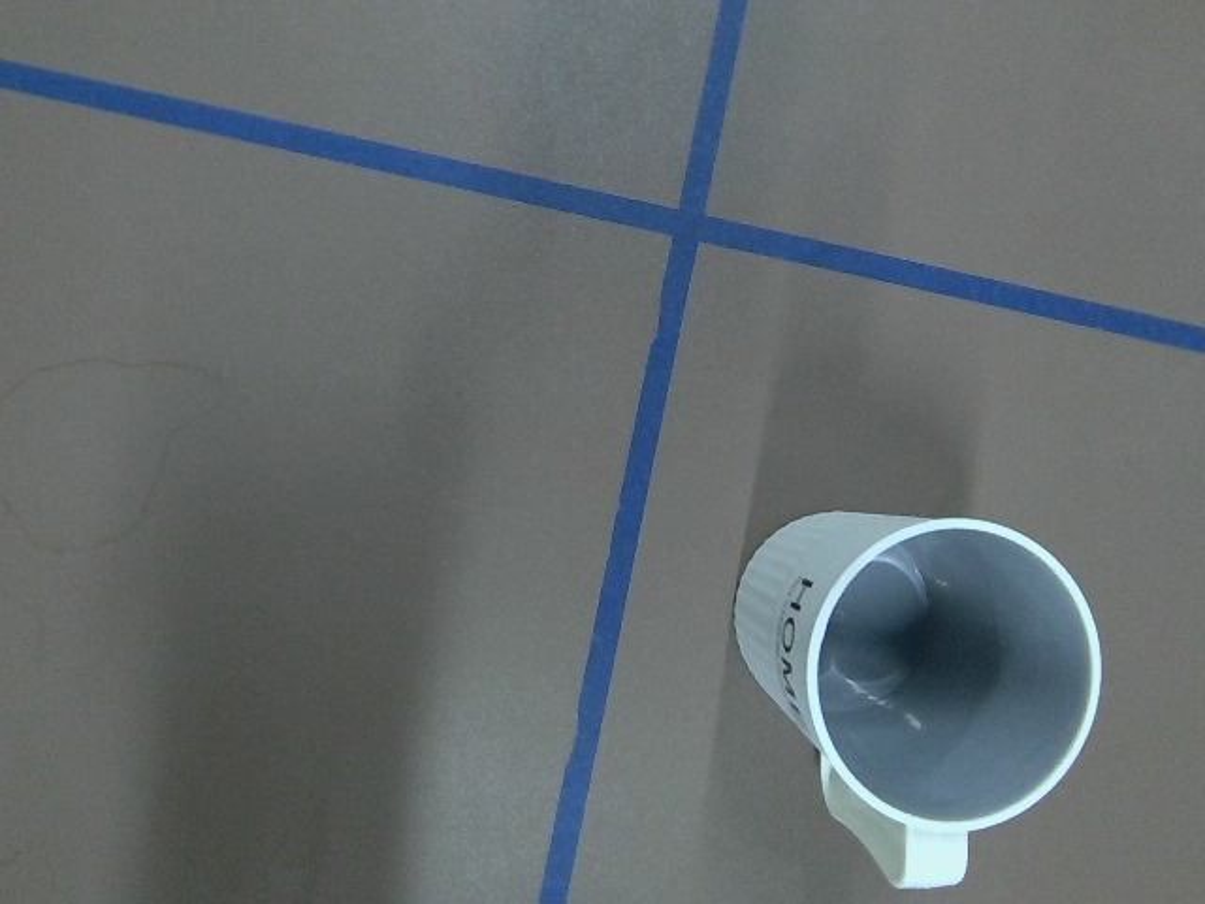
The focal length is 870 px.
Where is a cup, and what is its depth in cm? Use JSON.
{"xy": [923, 699], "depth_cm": 30.4}
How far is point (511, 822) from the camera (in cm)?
31.3
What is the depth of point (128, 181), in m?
0.304
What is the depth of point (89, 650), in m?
0.303
